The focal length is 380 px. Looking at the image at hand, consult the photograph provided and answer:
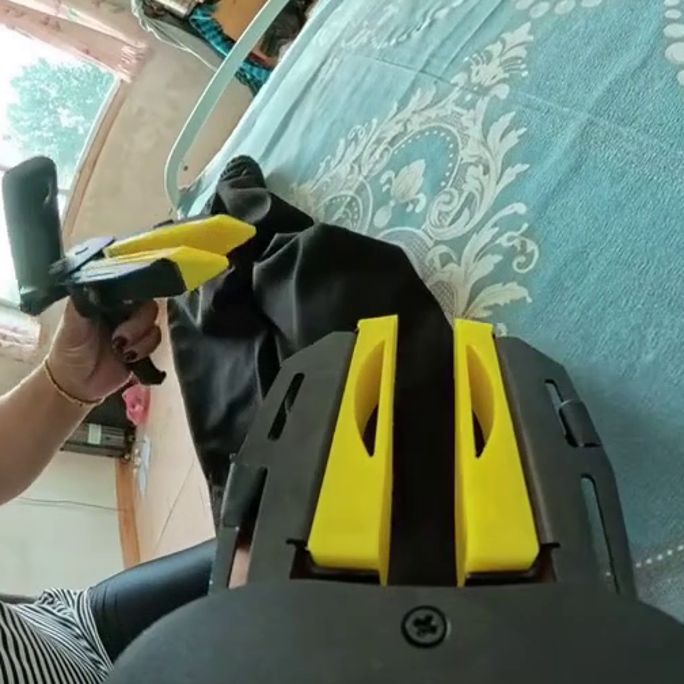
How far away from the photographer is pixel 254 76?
1582 millimetres

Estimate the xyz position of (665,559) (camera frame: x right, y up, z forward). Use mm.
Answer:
(103, -75, 84)

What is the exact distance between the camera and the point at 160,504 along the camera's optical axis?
2.22 metres

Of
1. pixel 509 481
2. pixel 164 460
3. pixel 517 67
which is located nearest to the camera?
pixel 509 481

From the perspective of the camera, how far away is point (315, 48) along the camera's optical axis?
0.46m

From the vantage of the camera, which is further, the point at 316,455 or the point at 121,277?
the point at 121,277

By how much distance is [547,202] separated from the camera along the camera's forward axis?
15.1 cm

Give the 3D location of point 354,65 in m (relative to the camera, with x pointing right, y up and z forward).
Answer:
(0.001, 0.292, 0.346)

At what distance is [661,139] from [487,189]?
0.299ft

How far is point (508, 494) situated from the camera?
6.4 centimetres

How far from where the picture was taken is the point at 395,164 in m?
0.25

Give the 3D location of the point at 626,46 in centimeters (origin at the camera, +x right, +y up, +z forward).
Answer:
(14.0, 15.8, 12.5)

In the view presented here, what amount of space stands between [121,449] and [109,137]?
93.76 inches

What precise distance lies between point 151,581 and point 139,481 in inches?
115.39

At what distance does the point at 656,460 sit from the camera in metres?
0.10

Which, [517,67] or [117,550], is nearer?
[517,67]

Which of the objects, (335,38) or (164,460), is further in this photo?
(164,460)

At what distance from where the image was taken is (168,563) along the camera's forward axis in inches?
13.20

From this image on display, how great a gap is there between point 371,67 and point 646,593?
0.43 m

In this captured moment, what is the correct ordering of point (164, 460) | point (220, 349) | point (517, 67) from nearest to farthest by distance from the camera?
point (517, 67), point (220, 349), point (164, 460)

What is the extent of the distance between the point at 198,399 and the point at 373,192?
0.23 m

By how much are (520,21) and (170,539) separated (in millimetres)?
2567

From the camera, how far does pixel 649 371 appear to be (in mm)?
105
